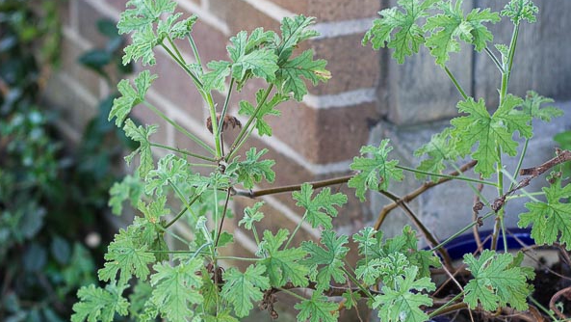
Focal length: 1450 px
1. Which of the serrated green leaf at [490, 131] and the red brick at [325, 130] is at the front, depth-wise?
the serrated green leaf
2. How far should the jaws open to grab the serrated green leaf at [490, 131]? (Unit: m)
0.07 m
